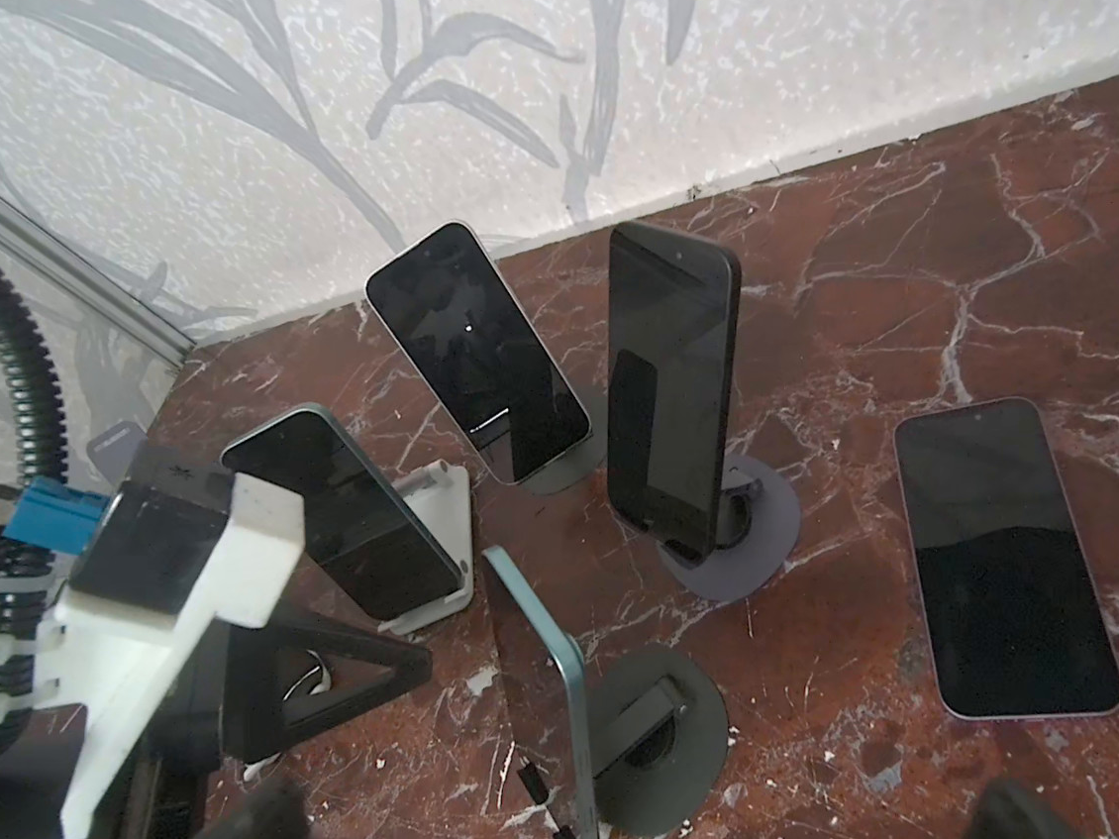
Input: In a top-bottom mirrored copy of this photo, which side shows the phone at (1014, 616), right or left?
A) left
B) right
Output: B
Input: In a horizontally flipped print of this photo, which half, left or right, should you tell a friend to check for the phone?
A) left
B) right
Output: A
